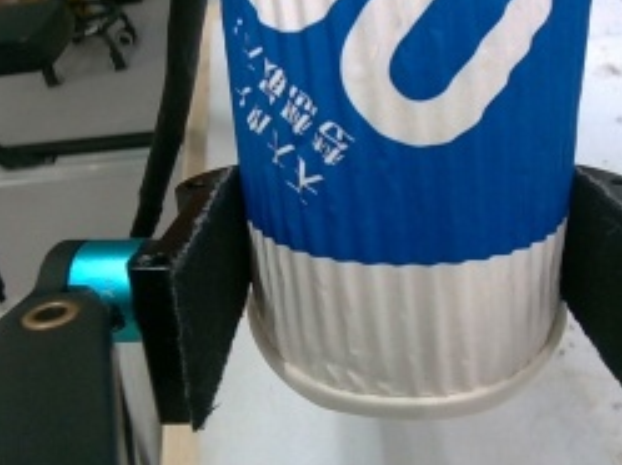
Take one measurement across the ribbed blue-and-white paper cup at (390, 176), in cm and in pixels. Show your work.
Real size ≈ 5.1 cm
Edge pixels: (243, 176), (570, 176)
Apparent size = 570 - 243 = 327 px
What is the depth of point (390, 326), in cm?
8.3
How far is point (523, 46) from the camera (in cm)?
6.9
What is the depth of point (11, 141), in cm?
156.8
